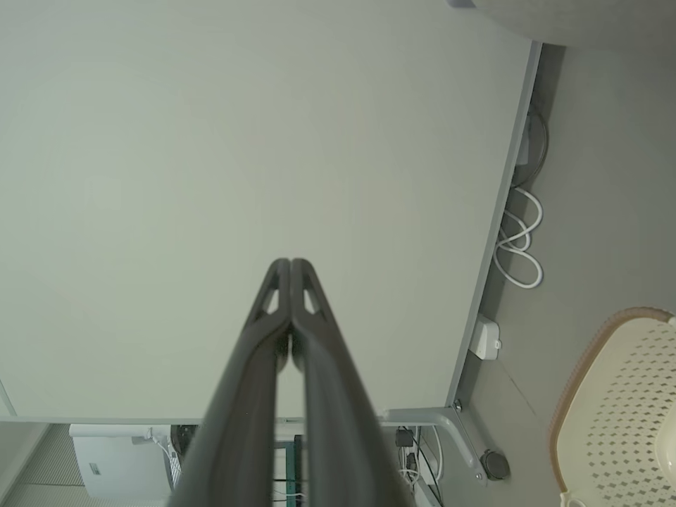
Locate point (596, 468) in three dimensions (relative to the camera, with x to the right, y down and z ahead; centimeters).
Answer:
(33.7, 28.1, 47.5)

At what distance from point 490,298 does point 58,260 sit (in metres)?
0.986

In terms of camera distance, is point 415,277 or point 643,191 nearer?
point 643,191

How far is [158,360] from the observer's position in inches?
30.62

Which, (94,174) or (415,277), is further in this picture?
(415,277)

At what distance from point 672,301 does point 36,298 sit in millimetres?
1103

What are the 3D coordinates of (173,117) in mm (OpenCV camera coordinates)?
(-286, -237, 563)

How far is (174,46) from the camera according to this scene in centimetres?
51.9

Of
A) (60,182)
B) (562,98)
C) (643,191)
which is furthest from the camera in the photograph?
(562,98)

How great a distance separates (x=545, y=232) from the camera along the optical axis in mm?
712

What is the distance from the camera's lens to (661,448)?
0.474 metres

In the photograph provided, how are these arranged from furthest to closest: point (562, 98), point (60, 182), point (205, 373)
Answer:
point (205, 373)
point (562, 98)
point (60, 182)

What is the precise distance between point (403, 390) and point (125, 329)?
70.4 centimetres

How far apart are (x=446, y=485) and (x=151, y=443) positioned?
929mm

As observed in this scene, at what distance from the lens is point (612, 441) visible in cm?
48.1

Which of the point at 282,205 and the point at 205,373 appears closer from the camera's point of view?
the point at 282,205

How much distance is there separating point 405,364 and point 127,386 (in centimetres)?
69.8

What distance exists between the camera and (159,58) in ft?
1.713

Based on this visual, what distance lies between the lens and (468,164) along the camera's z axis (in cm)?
68.2

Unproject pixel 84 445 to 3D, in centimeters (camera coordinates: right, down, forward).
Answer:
(-70.4, 53.8, 86.0)

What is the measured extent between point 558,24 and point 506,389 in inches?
30.40

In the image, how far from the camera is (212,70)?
54.3 cm

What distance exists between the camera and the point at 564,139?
0.659 m
